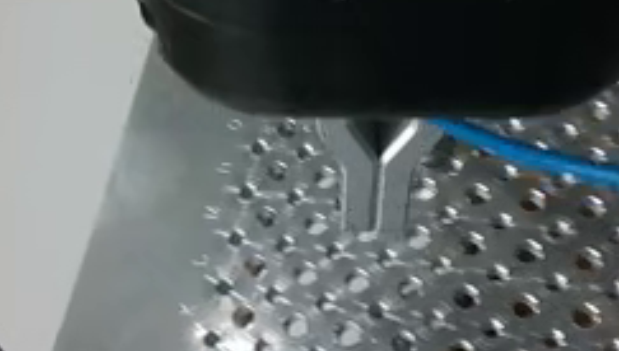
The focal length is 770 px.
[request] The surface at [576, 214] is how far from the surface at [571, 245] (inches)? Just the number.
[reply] 0.5
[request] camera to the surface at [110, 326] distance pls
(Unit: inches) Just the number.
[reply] 11.7
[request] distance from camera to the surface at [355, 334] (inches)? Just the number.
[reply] 11.1
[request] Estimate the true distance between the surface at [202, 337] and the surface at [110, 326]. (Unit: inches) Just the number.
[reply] 1.5
